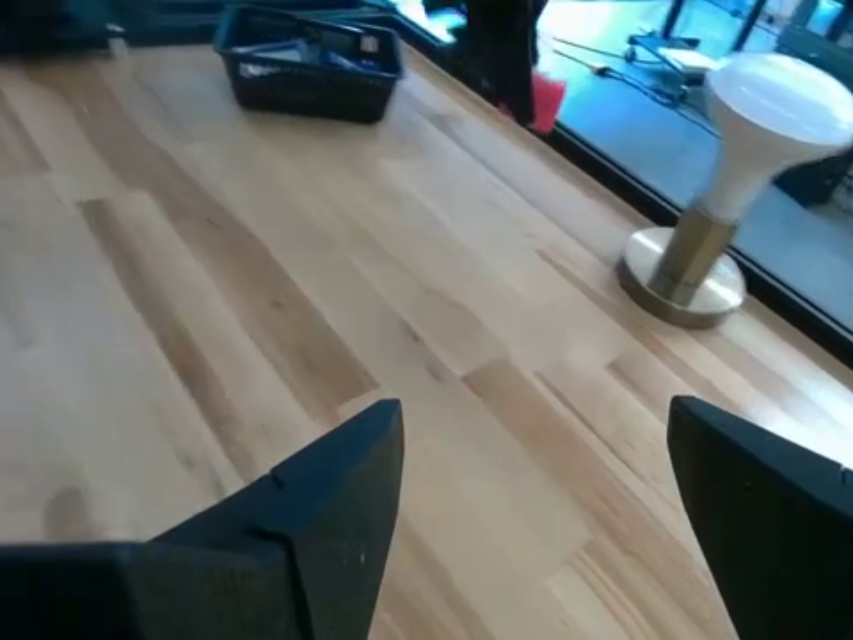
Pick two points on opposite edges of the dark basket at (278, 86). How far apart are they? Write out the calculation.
Actual size ≈ 14.6 cm
Opposite edges: (217, 52), (396, 78)
Size in pixels = √((396 - 217)² + (78 - 52)²) = 181 px
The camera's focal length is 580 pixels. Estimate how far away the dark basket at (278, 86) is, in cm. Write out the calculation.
Distance = focal length · actual size / size in pixels = 580 · 14.6 / 181 = 46.8 cm
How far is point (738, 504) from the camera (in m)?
0.082
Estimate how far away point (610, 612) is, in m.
0.271
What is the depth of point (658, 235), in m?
0.479
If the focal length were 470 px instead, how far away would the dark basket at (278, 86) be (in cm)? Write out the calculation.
Distance = focal length · actual size / size in pixels = 470 · 14.6 / 181 = 37.9 cm
